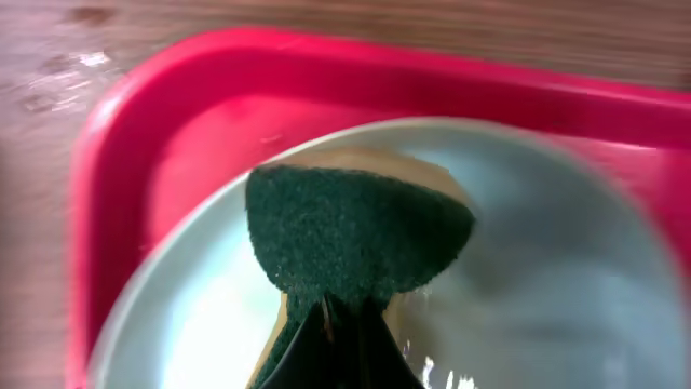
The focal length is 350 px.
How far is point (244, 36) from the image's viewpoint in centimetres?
9.3

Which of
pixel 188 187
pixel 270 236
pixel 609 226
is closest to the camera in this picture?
pixel 270 236

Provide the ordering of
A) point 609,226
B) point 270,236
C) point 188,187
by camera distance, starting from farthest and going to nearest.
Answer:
point 609,226, point 188,187, point 270,236

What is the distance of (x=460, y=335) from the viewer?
12.5 centimetres

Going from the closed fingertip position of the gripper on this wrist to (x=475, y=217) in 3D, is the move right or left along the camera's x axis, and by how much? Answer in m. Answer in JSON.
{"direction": "right", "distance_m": 0.045}

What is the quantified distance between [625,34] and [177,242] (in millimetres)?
164

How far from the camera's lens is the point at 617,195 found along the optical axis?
12.7 centimetres

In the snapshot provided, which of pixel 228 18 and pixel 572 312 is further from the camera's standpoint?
pixel 572 312

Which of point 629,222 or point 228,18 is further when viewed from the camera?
point 629,222

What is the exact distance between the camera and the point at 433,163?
0.375 feet

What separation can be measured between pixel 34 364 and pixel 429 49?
16.1 cm

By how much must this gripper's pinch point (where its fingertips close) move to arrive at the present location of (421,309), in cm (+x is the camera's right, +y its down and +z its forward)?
(2.7, 0.5, 2.4)

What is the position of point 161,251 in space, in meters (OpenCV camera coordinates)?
(-0.055, 0.017, 0.104)

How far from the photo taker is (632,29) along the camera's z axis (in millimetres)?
121

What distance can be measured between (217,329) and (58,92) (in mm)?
84

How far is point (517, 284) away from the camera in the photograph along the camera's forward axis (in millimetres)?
127

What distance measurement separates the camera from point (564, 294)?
12.9 centimetres

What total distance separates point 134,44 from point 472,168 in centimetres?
11.1

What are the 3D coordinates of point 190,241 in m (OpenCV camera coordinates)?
(-0.046, 0.013, 0.103)

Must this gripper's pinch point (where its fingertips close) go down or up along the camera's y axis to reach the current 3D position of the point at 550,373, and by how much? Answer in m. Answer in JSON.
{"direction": "down", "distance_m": 0.034}

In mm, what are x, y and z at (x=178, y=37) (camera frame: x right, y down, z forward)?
(-50, -47, 103)

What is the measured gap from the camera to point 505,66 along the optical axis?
10.5cm

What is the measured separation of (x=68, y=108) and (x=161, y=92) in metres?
0.03

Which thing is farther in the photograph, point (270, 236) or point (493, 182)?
point (493, 182)

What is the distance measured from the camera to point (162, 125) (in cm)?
10.4

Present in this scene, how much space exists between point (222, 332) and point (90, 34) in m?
0.10

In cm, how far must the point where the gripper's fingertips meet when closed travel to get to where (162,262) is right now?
5.6
